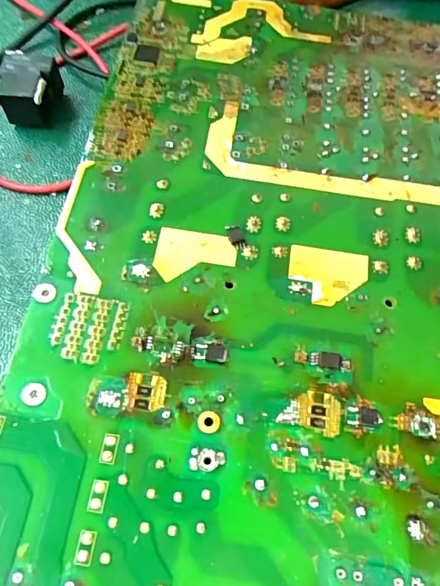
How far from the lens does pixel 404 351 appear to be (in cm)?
17.1

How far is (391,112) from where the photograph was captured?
0.742 feet

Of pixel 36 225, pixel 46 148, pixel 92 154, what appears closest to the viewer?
pixel 92 154

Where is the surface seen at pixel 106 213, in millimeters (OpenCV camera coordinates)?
(-48, -33, 193)

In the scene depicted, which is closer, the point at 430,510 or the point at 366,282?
the point at 430,510

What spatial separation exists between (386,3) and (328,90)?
0.152 metres

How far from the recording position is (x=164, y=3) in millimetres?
254

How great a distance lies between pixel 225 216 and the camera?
196 millimetres

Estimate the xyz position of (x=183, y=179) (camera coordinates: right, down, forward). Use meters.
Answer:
(-0.016, -0.050, 0.203)

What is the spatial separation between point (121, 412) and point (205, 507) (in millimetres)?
42

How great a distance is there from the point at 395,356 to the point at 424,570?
0.070m

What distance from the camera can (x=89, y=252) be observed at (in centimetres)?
18.4

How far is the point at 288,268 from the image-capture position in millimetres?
185

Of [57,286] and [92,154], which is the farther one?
[92,154]

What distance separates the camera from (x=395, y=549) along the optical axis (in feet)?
0.459

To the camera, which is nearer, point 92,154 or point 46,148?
point 92,154

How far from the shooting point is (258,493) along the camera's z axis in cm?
14.6

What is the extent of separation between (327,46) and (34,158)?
0.167 meters

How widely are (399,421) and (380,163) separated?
0.389 ft

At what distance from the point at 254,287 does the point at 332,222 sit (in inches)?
1.85

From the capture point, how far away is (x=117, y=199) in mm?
197

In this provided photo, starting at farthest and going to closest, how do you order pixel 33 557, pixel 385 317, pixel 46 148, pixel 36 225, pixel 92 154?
pixel 46 148 > pixel 36 225 > pixel 92 154 > pixel 385 317 > pixel 33 557

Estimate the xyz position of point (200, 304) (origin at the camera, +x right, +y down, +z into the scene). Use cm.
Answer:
(-0.7, 0.4, 17.6)
